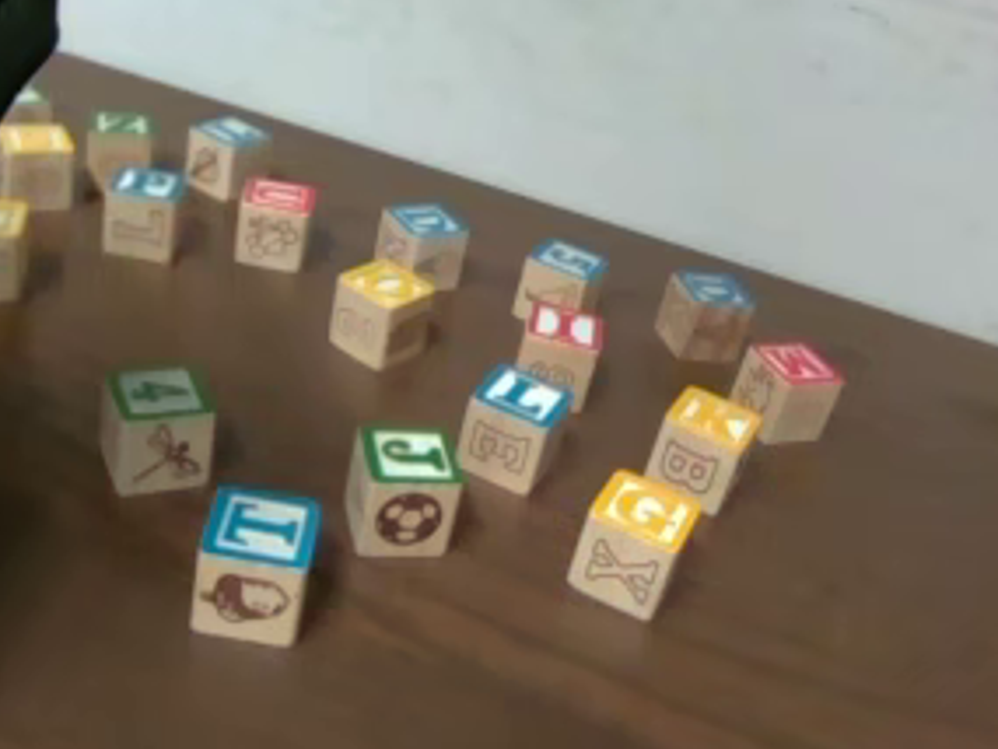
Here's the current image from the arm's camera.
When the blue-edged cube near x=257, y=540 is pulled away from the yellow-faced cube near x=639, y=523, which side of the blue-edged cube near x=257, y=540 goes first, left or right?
left

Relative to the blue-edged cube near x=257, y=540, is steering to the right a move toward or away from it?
away from

